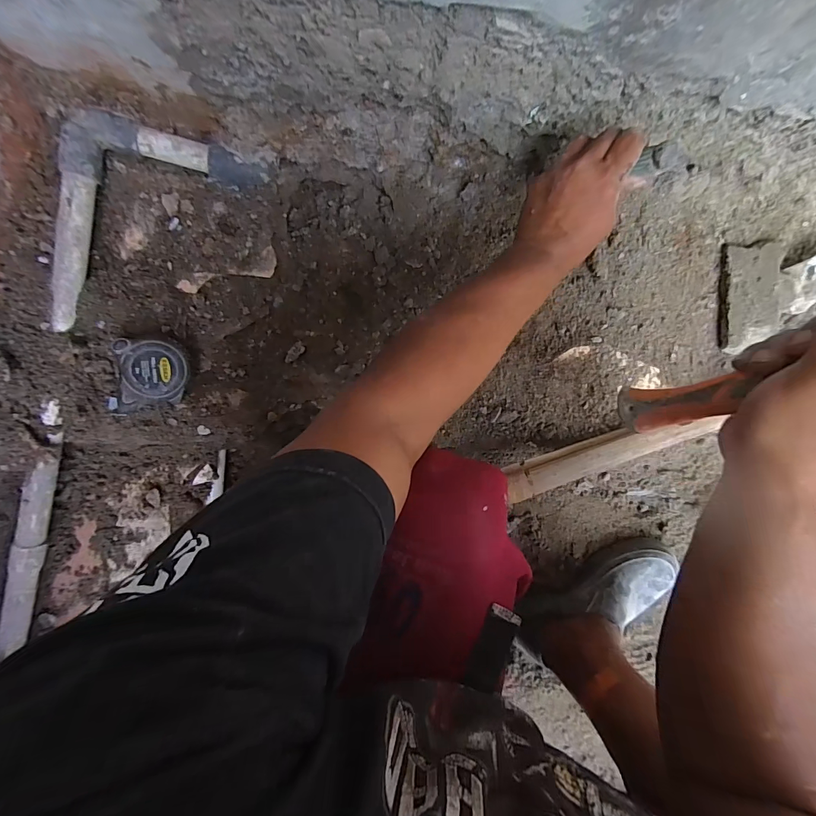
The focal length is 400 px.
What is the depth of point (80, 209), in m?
0.380
